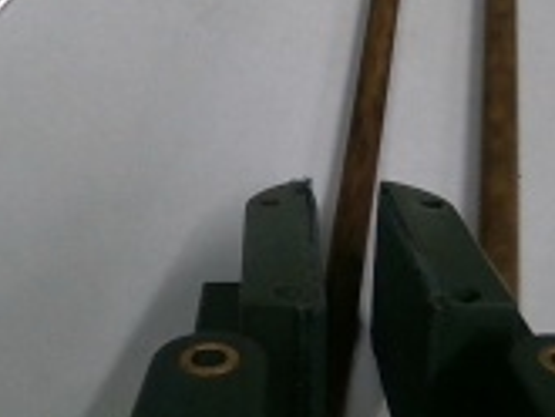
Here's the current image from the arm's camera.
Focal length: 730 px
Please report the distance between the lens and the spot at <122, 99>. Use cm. 12.5 centimeters
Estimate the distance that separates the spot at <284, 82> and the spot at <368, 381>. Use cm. 5.9 centimeters
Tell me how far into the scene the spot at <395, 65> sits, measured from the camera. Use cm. 13.5 centimeters
